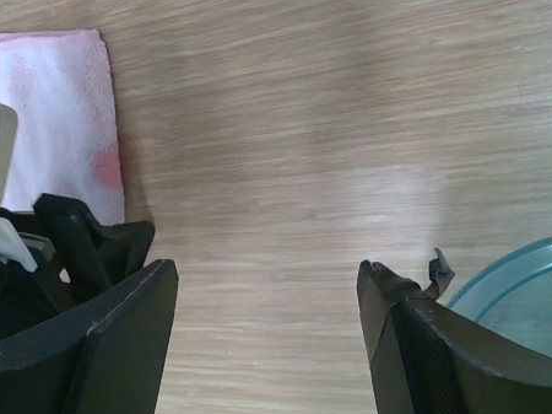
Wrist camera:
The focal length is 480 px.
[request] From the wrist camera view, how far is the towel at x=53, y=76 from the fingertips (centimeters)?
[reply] 23.0 cm.
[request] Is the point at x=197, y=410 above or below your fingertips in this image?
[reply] Below.
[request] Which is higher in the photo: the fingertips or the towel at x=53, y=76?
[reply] The towel at x=53, y=76.
